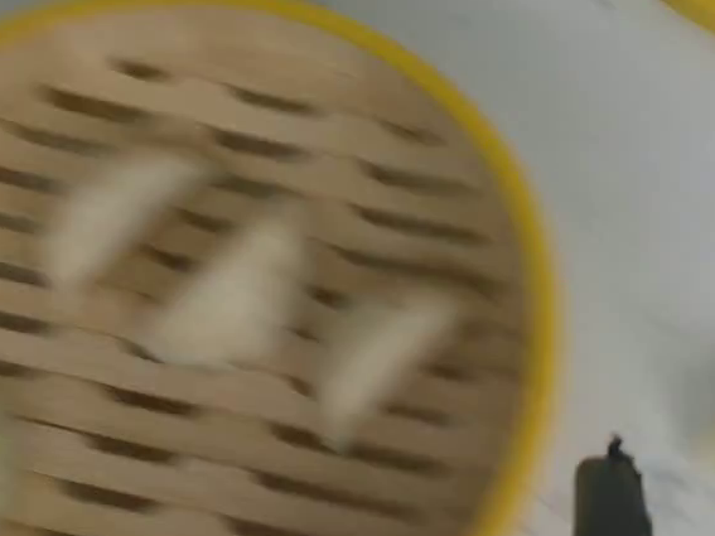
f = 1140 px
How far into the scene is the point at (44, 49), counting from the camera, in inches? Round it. Approx. 13 in.
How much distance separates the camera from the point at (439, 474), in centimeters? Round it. Approx. 31 cm.
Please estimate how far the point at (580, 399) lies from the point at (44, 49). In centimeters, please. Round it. Approx. 19 cm.
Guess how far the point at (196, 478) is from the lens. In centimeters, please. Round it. Approx. 32 cm.
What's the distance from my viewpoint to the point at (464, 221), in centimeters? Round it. Approx. 32 cm.
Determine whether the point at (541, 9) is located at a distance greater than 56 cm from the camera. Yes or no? No.
